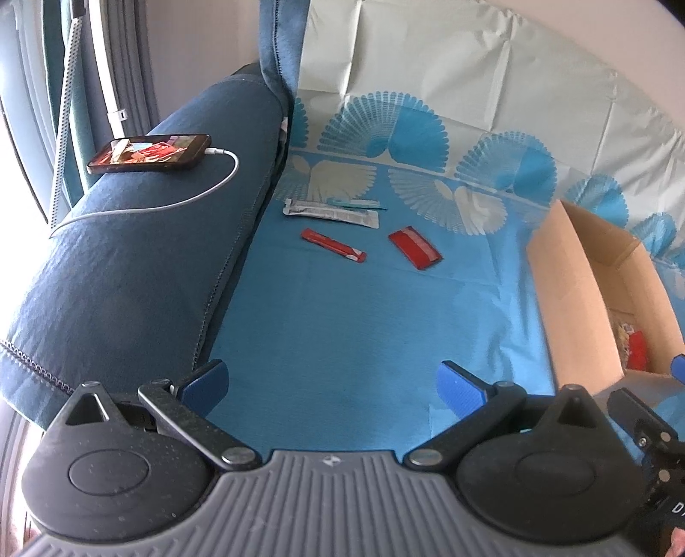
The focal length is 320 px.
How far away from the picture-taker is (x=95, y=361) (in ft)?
0.642

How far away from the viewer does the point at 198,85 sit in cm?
74.1

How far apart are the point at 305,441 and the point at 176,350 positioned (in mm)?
169

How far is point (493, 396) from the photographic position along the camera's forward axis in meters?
0.091

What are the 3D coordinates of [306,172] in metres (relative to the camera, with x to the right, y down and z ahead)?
(-0.058, -0.230, 0.622)

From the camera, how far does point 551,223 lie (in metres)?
0.483

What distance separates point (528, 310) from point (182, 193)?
538 millimetres

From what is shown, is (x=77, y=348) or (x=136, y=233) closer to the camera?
(x=77, y=348)

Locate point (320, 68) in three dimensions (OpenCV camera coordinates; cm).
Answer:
(-2.9, -42.7, 52.4)

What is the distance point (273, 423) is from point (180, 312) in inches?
6.24

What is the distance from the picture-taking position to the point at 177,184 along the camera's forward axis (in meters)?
0.309

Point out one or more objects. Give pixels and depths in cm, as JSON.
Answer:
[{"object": "blue cover", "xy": [342, 325], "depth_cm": 41.9}, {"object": "thin red stick", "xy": [333, 245], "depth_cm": 50.1}, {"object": "flat red packet", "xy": [415, 248], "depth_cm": 51.9}, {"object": "silver sachet", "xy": [332, 211], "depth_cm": 54.6}]

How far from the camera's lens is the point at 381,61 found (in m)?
0.510

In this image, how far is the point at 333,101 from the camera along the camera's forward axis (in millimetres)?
568

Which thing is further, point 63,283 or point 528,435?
point 63,283

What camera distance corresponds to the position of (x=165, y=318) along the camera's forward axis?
27.6 cm

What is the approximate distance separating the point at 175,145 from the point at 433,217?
0.464m

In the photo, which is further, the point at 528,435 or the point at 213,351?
the point at 213,351
